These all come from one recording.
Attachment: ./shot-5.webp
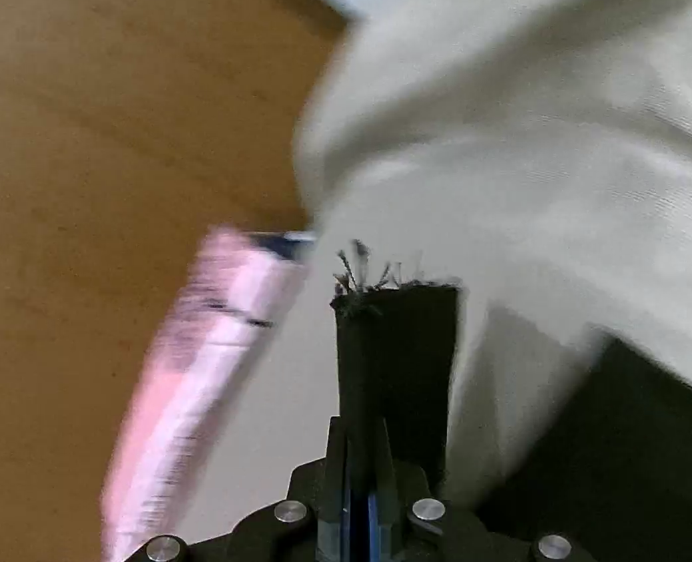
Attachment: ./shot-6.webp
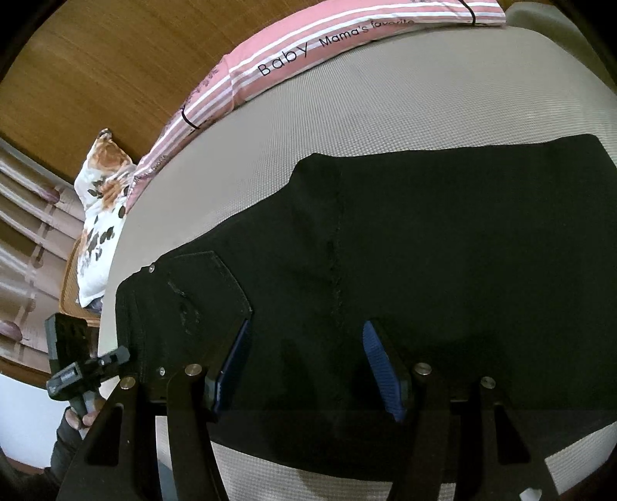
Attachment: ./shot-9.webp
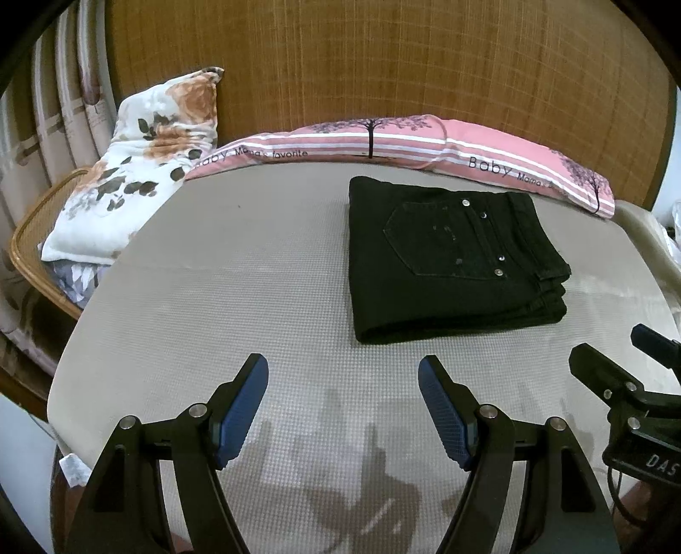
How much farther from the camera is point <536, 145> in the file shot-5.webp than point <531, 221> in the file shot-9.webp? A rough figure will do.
9 cm
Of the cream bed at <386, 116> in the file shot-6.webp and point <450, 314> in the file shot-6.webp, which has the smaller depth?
point <450, 314> in the file shot-6.webp
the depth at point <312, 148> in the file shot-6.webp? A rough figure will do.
roughly 22 cm
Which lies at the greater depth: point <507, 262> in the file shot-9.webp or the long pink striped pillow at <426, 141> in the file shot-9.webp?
the long pink striped pillow at <426, 141> in the file shot-9.webp
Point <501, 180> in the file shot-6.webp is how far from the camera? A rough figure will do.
roughly 11 cm
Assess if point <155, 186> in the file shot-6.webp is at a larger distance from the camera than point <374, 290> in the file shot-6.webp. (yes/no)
yes
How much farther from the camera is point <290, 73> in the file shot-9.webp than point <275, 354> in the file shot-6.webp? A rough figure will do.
32 cm
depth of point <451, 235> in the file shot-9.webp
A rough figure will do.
roughly 28 cm
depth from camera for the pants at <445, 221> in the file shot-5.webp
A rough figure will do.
roughly 34 cm
